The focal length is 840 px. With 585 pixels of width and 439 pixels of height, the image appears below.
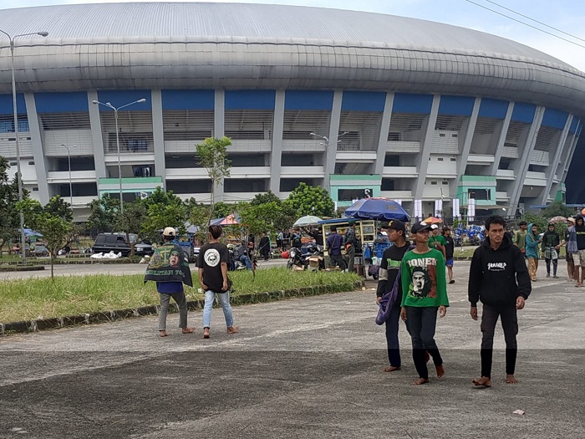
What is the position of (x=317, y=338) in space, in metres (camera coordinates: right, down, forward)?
(0.31, 1.48, 10.40)

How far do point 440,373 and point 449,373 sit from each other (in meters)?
0.26

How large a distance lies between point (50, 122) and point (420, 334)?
62.4m

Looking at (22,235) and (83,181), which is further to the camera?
(83,181)

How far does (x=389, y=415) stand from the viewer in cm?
606

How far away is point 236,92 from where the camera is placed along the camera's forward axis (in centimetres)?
6384

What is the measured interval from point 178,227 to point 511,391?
57.0 ft

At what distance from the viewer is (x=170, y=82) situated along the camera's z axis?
61438 millimetres

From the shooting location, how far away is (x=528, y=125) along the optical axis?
76250 mm

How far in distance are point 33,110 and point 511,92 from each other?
3872 cm

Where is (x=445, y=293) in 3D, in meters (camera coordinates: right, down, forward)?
(1.36, 0.66, 7.45)

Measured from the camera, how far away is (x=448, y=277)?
870 inches

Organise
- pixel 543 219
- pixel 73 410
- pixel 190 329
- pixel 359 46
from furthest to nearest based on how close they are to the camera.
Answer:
pixel 359 46, pixel 543 219, pixel 190 329, pixel 73 410

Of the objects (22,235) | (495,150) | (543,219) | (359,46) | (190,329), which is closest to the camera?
(190,329)

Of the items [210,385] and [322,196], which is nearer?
[210,385]

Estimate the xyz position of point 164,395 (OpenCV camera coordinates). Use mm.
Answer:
(-1052, 1439, 6855)

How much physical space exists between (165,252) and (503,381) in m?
5.30

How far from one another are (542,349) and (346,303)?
676 cm

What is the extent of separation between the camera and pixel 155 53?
60.0m

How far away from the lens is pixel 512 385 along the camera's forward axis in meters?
7.16

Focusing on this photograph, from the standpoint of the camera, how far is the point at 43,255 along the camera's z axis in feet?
161

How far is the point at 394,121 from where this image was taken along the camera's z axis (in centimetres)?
7081

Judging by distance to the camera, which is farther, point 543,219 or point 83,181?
point 83,181
